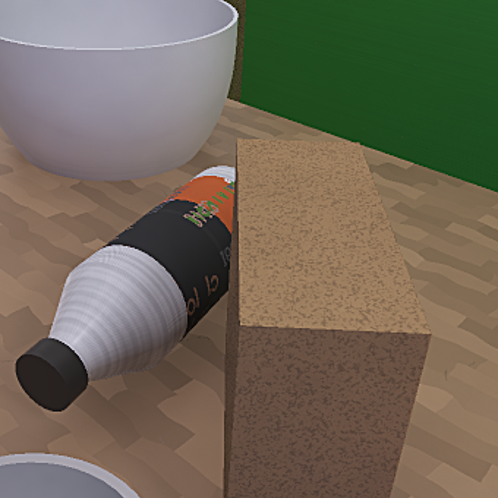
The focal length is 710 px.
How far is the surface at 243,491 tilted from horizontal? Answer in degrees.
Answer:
90°
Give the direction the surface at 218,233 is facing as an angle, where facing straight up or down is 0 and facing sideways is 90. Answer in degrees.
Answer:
45°
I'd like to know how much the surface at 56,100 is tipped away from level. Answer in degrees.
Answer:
85°
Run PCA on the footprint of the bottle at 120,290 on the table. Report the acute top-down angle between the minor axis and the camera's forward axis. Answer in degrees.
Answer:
64°
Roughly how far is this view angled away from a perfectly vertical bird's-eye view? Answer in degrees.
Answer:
59°
